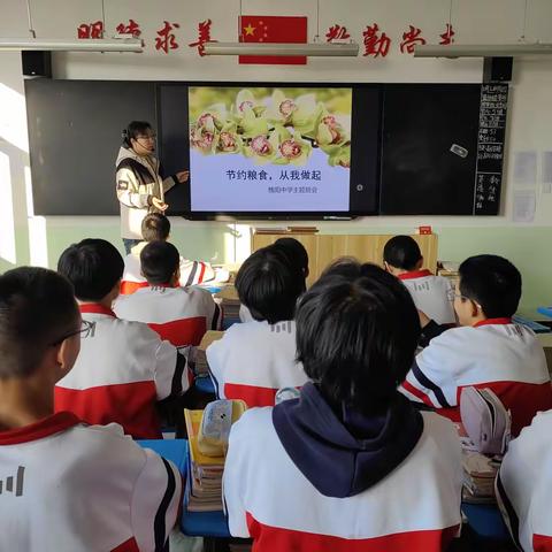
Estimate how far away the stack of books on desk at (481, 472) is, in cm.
128.7
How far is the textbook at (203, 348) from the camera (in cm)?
217.0
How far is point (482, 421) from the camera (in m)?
1.37
